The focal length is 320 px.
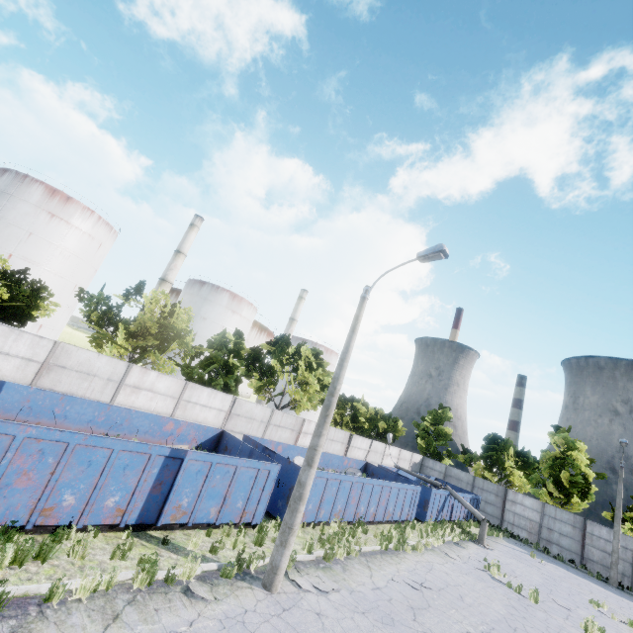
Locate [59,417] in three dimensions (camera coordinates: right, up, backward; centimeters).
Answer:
(-863, -341, -1064)

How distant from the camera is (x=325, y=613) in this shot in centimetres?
812

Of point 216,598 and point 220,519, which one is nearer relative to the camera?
point 216,598

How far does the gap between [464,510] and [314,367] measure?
17342 millimetres

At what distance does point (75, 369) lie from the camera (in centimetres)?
1309

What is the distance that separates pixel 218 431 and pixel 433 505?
16.4m

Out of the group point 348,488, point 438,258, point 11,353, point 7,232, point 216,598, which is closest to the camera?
point 216,598

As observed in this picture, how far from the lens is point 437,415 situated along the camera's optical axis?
128ft

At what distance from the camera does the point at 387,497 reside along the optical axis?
17.7 m

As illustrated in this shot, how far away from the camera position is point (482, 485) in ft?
104

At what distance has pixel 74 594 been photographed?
5977mm

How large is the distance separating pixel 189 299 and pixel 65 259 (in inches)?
666

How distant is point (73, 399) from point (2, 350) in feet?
11.2

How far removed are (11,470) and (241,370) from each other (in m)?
23.2

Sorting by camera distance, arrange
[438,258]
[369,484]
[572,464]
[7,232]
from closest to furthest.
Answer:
1. [438,258]
2. [369,484]
3. [572,464]
4. [7,232]

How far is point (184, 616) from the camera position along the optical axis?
6402 millimetres

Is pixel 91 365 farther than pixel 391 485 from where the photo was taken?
No

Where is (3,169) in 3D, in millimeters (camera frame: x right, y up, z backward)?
(-34154, 16025, -34531)

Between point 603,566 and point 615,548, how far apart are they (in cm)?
218

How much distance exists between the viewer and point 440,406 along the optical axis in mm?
40406

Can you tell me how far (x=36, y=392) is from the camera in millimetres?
10172

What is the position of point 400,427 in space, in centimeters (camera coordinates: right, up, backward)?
(970, -1291, -3672)

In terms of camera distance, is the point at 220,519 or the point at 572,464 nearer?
the point at 220,519
